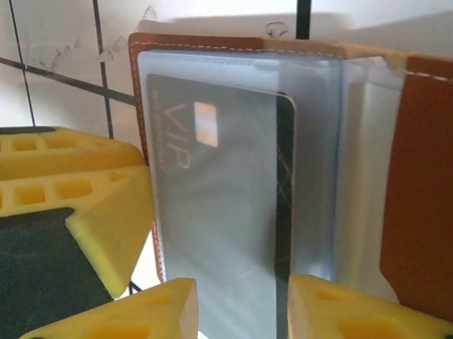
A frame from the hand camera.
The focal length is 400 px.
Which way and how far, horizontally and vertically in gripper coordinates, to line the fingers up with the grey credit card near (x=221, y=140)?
Left: 0.5 centimetres and up: 2.9 centimetres.
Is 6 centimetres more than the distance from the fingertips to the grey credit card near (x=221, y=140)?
Yes.
